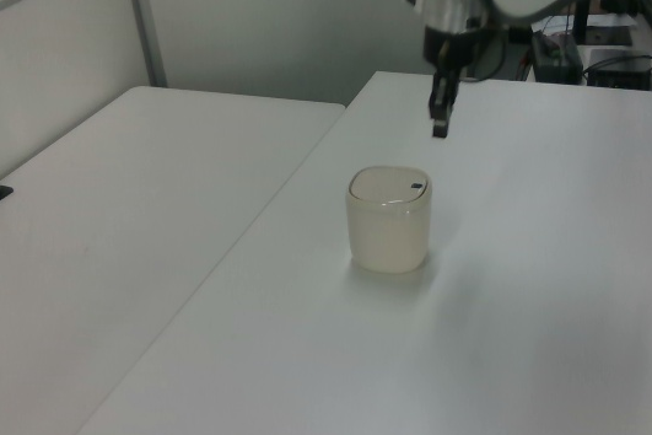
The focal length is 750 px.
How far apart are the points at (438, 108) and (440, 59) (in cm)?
6.7
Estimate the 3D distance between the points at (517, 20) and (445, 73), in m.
0.18
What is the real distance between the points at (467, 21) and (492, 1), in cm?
11.8
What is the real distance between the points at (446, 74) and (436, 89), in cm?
2.6
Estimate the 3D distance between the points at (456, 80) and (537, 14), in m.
0.21
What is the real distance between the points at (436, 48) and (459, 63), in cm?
3.8
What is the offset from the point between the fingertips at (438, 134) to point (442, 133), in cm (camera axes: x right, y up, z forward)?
0.3, -0.2, -1.9
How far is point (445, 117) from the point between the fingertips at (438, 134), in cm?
6.9
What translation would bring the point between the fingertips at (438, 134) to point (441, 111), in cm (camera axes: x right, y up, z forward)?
-0.9, 1.6, -8.8
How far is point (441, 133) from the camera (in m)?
1.12
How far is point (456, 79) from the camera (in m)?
1.05
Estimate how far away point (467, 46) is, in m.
1.00
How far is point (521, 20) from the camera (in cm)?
85.6
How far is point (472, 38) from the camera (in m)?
1.00
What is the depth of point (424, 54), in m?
1.03
